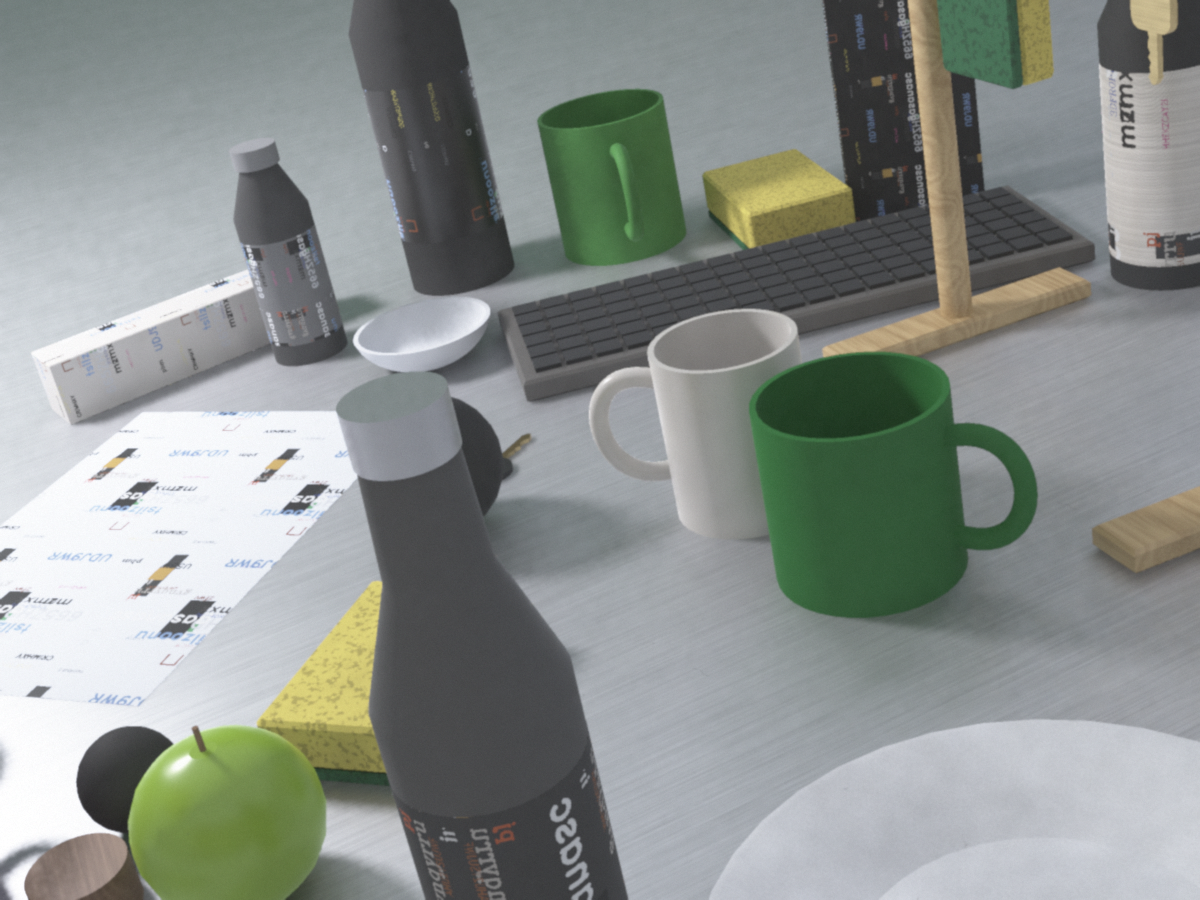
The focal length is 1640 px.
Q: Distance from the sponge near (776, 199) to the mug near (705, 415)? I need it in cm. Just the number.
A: 38.9
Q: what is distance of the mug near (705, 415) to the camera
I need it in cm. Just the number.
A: 76.3
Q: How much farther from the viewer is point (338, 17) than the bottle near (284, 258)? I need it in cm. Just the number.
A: 115.4
